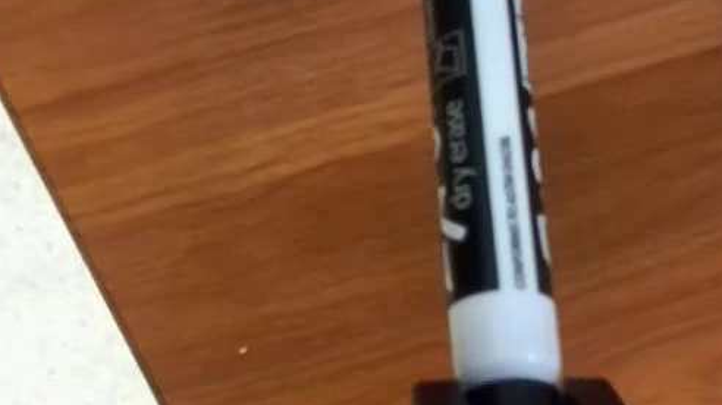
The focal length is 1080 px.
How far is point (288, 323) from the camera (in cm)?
35.4
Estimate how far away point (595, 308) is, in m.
0.350
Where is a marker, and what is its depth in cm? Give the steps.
Pixel: (499, 307)
Endpoints: (440, 216), (542, 206)
Size in the image = √((542 - 440)² + (216 - 206)²) = 102 px
True size ≈ 1.7 cm
Distance from the camera = focal length × true size / size in the image = 1080 × 1.7 / 102 = 18.0 cm
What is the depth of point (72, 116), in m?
0.316
